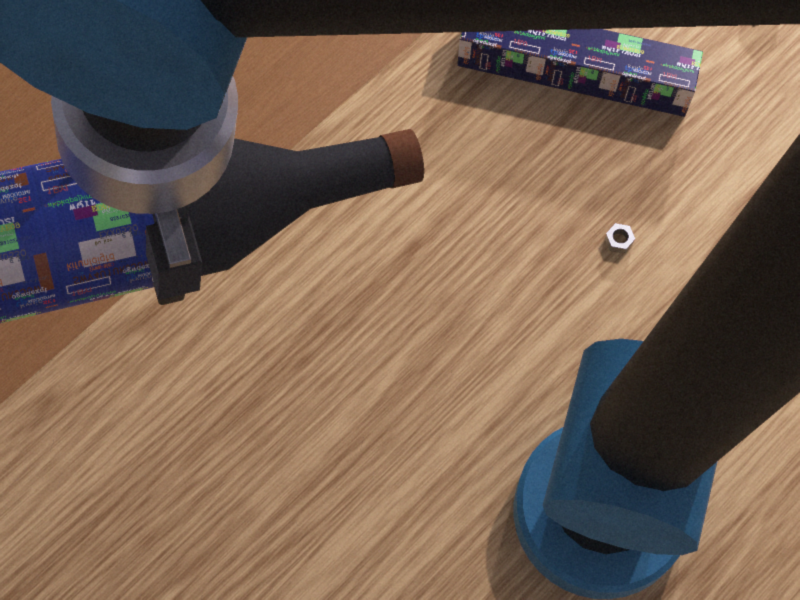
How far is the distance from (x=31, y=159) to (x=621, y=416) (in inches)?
59.93

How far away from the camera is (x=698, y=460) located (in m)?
0.781

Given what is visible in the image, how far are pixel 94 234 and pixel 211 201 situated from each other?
6.1cm

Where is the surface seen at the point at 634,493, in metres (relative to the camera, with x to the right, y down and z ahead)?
(0.134, 0.111, 0.849)

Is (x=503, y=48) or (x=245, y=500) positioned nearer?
(x=245, y=500)

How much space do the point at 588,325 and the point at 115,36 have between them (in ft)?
2.246

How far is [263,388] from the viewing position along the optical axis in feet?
3.630

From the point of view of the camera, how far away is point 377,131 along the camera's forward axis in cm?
118.3

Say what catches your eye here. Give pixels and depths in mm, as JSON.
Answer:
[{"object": "bottle", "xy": [229, 221], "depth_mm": 761}]

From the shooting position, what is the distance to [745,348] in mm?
628

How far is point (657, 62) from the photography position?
1.160 m

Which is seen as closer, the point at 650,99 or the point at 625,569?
the point at 625,569

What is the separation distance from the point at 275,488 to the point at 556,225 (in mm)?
298

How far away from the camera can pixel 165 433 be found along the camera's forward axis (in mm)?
1093

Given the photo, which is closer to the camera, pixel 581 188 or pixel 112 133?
pixel 112 133

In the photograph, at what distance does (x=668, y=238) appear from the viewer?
115.3 cm

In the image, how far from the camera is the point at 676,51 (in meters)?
1.164

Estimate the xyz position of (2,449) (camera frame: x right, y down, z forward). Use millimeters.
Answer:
(-291, 109, 1088)
